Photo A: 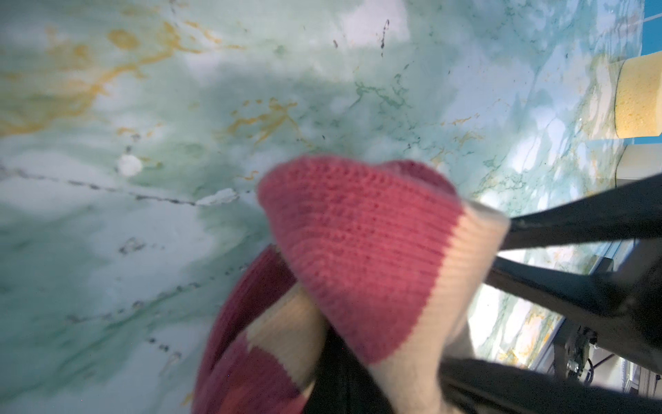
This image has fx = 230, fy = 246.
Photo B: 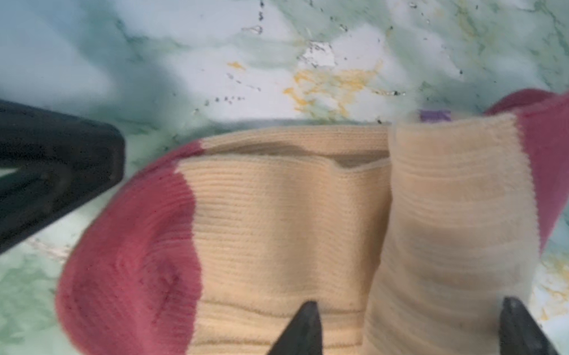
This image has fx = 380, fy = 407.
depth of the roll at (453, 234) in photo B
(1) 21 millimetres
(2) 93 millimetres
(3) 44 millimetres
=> (2) 93 millimetres
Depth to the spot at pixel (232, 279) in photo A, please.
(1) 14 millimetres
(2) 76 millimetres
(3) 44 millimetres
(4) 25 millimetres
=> (2) 76 millimetres
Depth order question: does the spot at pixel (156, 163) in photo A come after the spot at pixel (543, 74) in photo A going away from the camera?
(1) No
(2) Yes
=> (1) No
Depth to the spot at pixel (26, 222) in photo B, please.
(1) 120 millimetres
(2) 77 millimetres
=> (1) 120 millimetres
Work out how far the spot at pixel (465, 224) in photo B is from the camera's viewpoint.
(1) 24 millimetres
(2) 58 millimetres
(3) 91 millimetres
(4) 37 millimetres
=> (3) 91 millimetres
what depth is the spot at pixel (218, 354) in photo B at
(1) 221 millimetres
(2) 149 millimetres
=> (2) 149 millimetres
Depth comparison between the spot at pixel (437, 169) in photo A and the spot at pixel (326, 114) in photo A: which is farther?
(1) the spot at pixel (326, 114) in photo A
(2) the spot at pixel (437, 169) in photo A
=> (2) the spot at pixel (437, 169) in photo A
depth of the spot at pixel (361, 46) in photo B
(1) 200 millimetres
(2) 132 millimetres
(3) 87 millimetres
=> (2) 132 millimetres
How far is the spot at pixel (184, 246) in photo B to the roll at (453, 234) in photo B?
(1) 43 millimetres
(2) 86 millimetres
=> (2) 86 millimetres
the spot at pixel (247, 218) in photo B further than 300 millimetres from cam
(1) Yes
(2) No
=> (2) No
